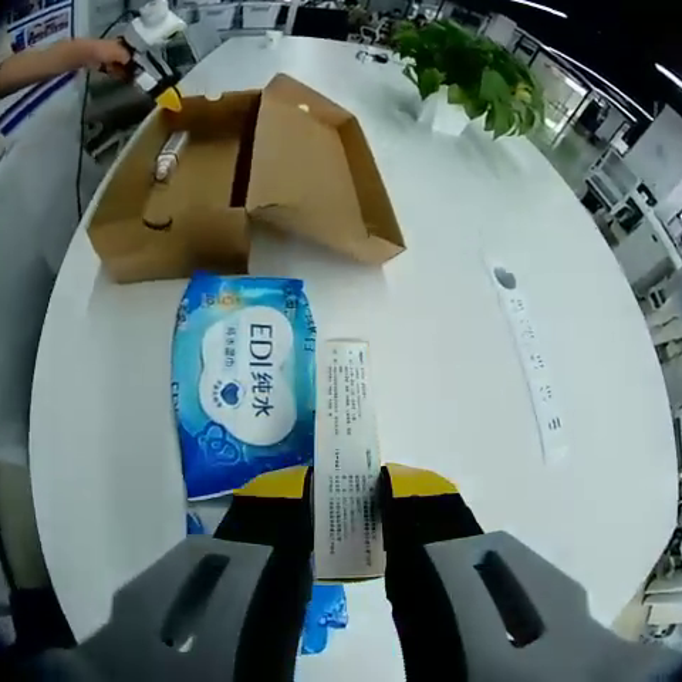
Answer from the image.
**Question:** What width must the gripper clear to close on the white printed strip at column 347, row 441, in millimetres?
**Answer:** Approximately 27 millimetres.

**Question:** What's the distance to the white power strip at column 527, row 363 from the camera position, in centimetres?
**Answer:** About 32.7 centimetres.

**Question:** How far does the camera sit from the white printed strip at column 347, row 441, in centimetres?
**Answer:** It's roughly 12.0 centimetres from the lens.

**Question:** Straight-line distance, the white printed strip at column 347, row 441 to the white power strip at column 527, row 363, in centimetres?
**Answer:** Roughly 30.6 centimetres in a straight line.

